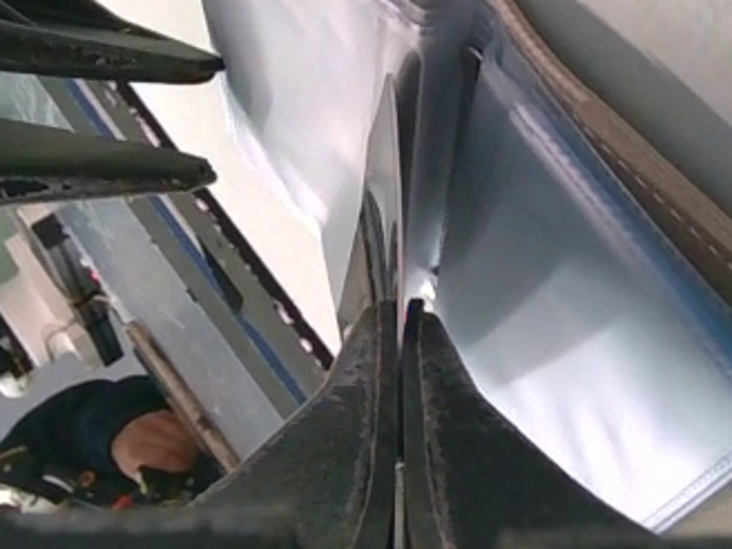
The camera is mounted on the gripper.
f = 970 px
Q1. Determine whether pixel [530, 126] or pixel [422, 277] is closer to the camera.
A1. Pixel [530, 126].

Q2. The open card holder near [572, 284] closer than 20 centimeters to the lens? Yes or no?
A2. Yes.

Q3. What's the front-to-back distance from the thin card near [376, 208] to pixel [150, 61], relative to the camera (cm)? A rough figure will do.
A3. 3 centimeters.

